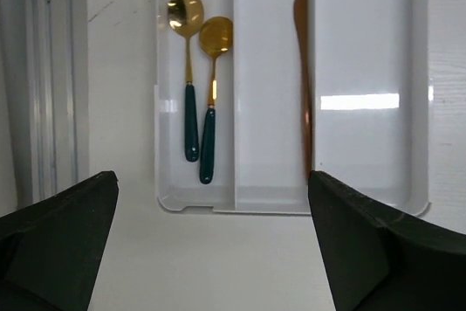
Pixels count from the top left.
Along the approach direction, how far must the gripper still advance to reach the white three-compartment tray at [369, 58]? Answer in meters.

0.210 m

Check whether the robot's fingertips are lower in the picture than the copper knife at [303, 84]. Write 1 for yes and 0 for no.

1

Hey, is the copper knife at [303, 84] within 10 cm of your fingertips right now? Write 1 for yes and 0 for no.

0

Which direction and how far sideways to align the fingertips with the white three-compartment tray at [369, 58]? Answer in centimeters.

right: 16.0 cm

